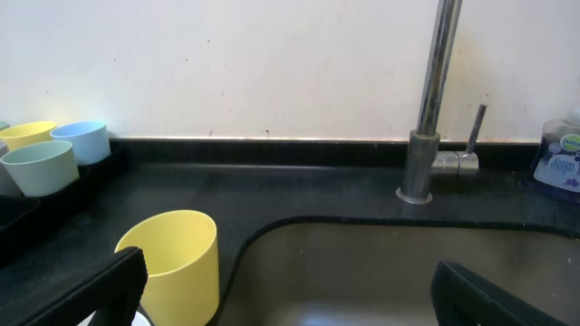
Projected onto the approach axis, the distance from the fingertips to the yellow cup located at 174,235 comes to 5.3 inches.
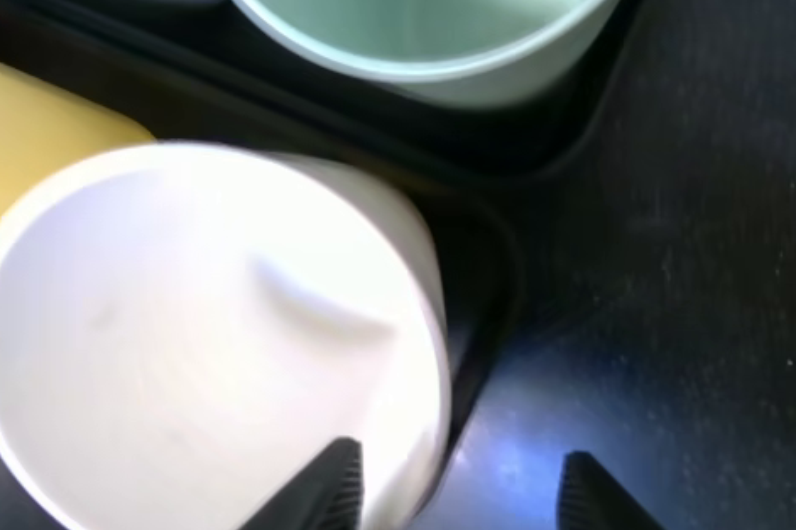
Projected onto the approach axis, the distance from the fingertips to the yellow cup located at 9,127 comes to 1.6 inches.
